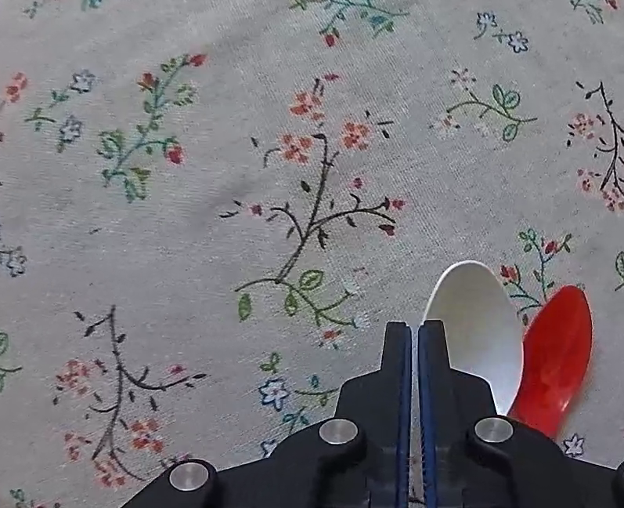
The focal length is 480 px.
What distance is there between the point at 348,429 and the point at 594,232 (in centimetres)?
12.9

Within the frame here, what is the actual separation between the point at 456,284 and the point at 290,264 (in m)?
0.051

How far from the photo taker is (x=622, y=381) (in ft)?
0.482

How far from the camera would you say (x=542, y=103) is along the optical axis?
0.532 ft

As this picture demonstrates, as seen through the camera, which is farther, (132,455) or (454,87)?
(454,87)

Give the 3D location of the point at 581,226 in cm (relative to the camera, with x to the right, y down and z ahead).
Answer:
(9.7, -0.9, 15.6)

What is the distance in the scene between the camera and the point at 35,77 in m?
0.154

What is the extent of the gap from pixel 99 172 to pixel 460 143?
12.4cm

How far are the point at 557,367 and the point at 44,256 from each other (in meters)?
0.173

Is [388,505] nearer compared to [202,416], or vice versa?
[388,505]

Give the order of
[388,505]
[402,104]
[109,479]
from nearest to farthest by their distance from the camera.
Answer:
[388,505] → [109,479] → [402,104]

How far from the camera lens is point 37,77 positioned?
0.505 feet

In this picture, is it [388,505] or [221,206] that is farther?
[221,206]

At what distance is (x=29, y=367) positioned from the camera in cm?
13.9

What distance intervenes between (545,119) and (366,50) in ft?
0.238

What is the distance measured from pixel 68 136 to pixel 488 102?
0.152 meters

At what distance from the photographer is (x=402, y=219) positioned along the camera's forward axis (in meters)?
0.153

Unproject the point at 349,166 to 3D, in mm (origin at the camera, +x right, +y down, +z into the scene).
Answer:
(12, -28, 155)

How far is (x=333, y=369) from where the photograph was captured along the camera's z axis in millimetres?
144

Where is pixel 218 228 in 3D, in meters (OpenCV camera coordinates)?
(-0.029, -0.008, 0.150)

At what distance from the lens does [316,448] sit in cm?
7.7

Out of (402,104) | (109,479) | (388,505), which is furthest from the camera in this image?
(402,104)

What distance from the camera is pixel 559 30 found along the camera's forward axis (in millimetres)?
169
